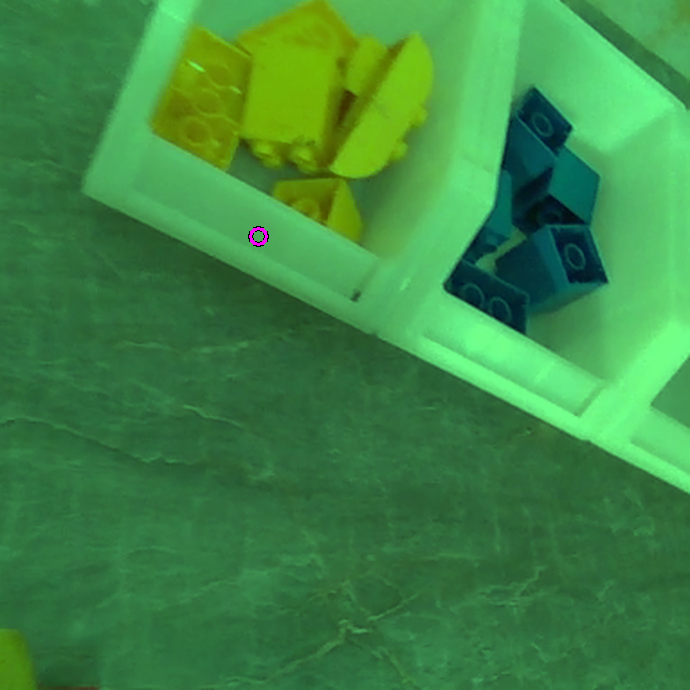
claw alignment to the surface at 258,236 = Left: 4.3 cm, up: 1.3 cm.
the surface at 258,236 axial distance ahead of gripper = 18.8 cm.
